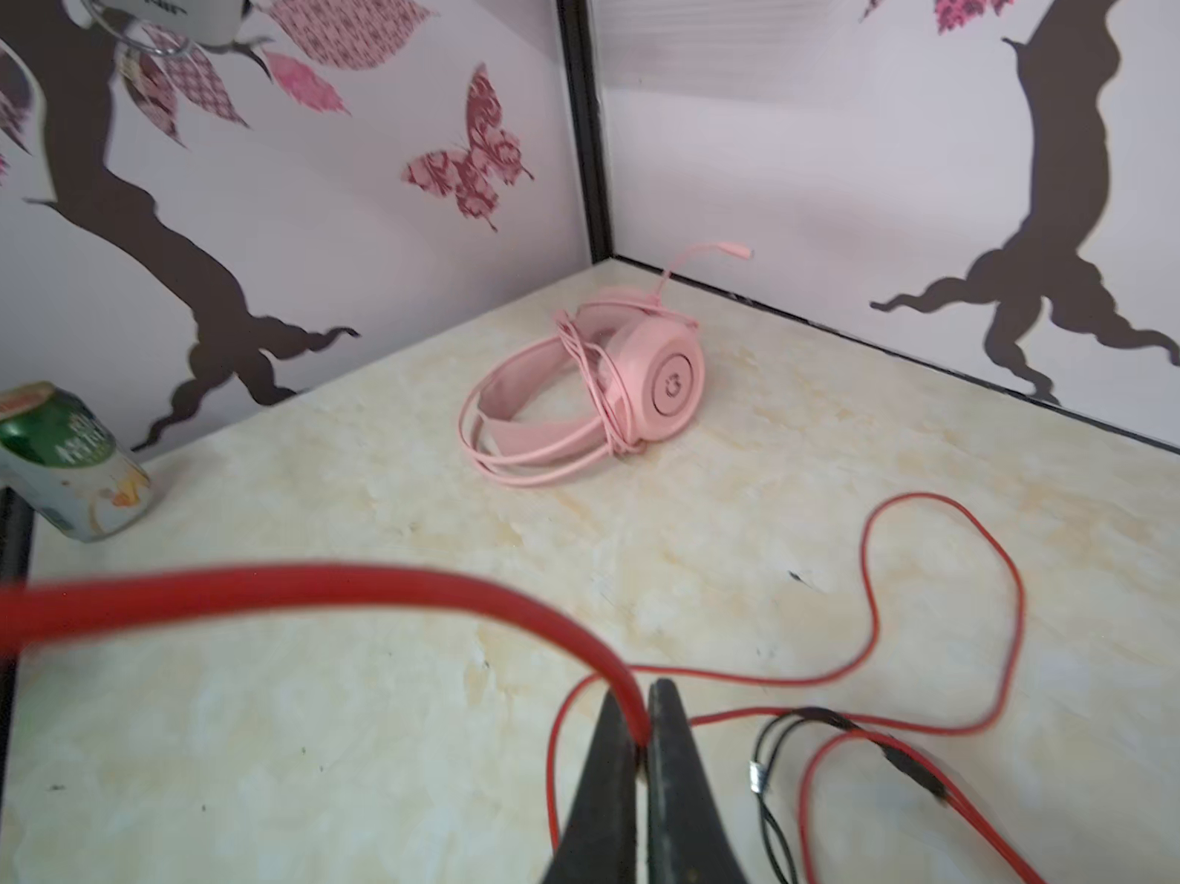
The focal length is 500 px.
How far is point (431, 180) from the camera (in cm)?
65.2
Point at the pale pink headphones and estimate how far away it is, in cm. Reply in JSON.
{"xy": [634, 347], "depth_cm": 40.2}
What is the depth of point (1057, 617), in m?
0.301
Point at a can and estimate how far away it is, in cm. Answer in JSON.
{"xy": [50, 416], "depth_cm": 37.8}
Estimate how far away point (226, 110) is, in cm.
50.0
